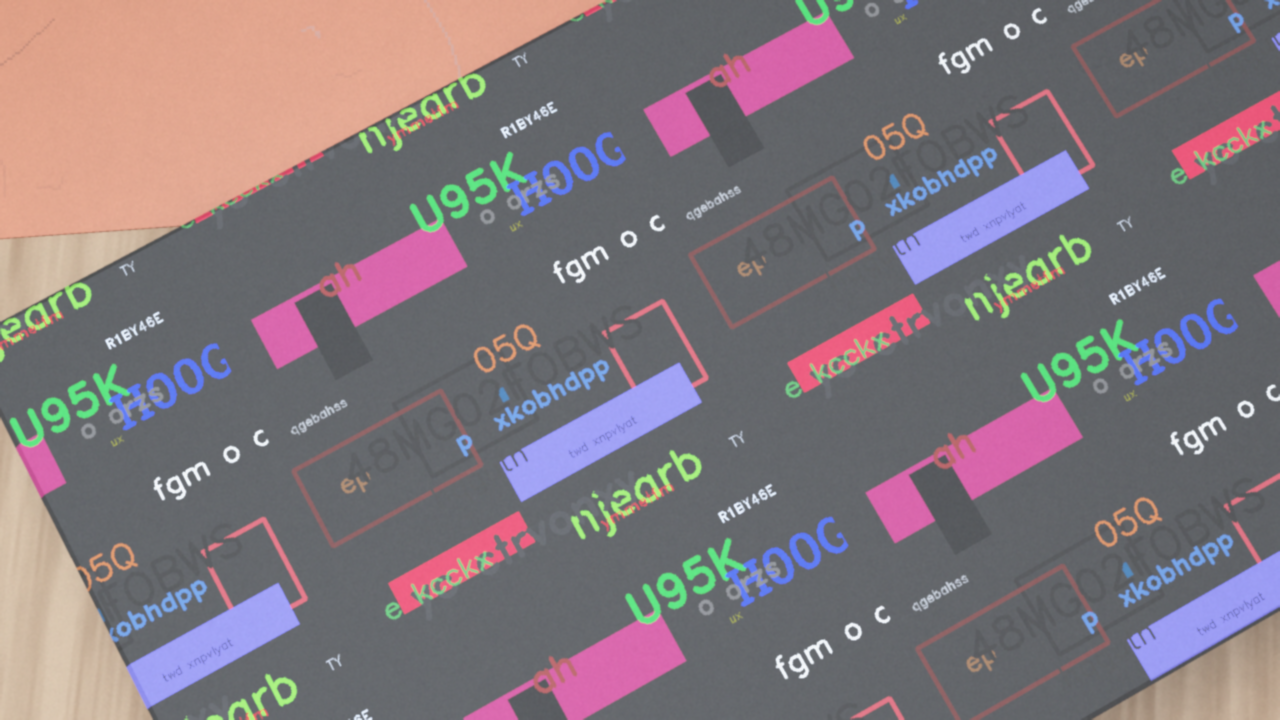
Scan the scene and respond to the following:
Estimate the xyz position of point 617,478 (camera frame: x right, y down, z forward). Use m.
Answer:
(-0.003, 0.016, 0.274)

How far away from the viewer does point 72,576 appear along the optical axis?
0.32m

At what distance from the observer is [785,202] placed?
281 mm

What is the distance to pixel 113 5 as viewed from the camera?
0.34 meters

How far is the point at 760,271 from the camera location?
11.01 inches

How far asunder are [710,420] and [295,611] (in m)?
0.06

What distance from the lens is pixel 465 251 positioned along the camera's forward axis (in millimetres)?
280

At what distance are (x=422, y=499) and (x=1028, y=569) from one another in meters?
0.08

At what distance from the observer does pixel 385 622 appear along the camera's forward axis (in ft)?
0.89

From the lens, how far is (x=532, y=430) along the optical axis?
27.6 centimetres

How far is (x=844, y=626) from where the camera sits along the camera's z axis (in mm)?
271

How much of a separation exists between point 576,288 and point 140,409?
61 mm

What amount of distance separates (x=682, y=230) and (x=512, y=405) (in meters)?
0.03

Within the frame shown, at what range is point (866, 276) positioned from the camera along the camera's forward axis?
0.916 ft

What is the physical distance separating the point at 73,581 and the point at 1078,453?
15.6cm

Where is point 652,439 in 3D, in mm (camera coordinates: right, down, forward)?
(2, 11, 275)

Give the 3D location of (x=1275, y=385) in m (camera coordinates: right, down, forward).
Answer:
(0.085, 0.003, 0.276)

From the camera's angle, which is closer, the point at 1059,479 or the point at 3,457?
the point at 1059,479
